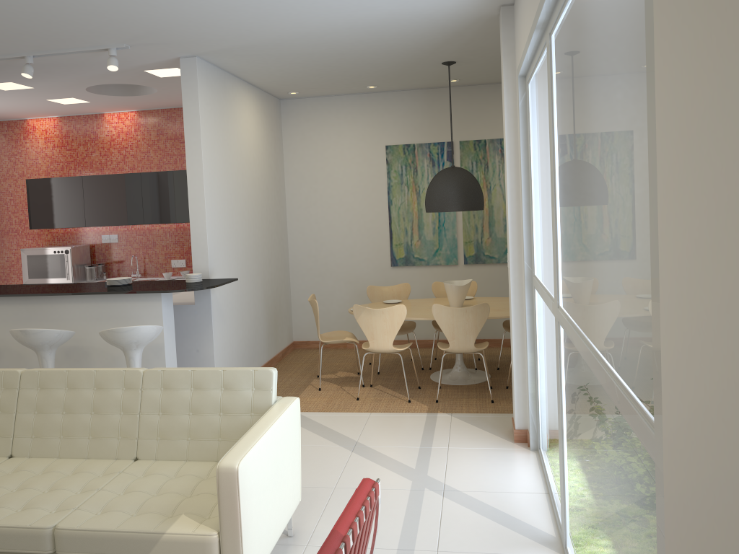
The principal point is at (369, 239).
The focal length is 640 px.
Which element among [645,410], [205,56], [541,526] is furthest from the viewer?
[205,56]

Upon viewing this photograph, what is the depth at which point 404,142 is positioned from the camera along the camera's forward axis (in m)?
7.86

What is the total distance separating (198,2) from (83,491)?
3022 millimetres

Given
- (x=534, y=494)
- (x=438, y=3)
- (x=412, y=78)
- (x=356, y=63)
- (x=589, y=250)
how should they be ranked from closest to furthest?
(x=589, y=250), (x=534, y=494), (x=438, y=3), (x=356, y=63), (x=412, y=78)

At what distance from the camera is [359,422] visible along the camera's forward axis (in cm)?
534

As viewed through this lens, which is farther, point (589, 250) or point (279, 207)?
point (279, 207)

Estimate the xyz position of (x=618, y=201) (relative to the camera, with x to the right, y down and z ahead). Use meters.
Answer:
(0.69, -0.10, 1.78)

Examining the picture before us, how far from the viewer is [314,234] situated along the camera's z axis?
8.12 m

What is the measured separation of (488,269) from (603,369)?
581 centimetres

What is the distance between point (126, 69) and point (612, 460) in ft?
18.3

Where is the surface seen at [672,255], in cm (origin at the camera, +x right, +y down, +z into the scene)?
(52, 3, 109)

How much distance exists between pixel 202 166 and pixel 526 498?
3769 millimetres

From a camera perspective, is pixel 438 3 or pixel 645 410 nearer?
pixel 645 410

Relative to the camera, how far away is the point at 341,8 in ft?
14.7

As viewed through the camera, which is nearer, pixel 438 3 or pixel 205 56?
pixel 438 3

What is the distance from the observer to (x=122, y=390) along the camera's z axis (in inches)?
145

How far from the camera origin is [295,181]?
320 inches

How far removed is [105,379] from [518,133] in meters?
3.16

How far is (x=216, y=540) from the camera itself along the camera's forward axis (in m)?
2.73

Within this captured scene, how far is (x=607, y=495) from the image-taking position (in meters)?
2.11

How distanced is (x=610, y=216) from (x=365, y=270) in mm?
6201

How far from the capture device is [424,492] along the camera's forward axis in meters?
4.00

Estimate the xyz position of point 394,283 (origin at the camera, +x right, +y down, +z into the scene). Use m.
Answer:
(0.31, 0.56, 7.99)
